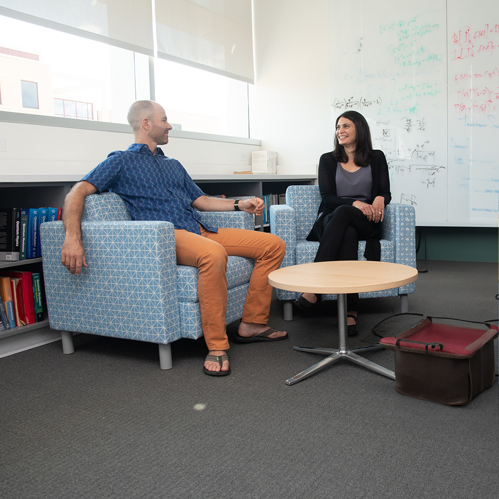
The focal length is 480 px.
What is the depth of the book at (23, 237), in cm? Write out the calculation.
Endpoints: (24, 208), (22, 259)
Actual size: about 23.5 cm
Size in pixels = sqrt((24 - 22)^2 + (259 - 208)^2) = 51 px
Depth = focal length * actual size / size in pixels = 480 * 23.5 / 51 = 221.2 cm
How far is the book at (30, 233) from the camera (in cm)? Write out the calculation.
Endpoints: (30, 208), (28, 258)
Actual size: about 23.4 cm
Size in pixels = sqrt((30 - 28)^2 + (258 - 208)^2) = 50 px
Depth = focal length * actual size / size in pixels = 480 * 23.4 / 50 = 224.6 cm
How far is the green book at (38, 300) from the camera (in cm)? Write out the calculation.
Endpoints: (35, 272), (39, 321)
Actual size: about 23.3 cm
Size in pixels = sqrt((39 - 35)^2 + (321 - 272)^2) = 49 px
Depth = focal length * actual size / size in pixels = 480 * 23.3 / 49 = 228.2 cm
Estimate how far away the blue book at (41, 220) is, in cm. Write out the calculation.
Endpoints: (43, 207), (41, 256)
Actual size: about 23.2 cm
Size in pixels = sqrt((43 - 41)^2 + (256 - 207)^2) = 49 px
Depth = focal length * actual size / size in pixels = 480 * 23.2 / 49 = 227.3 cm
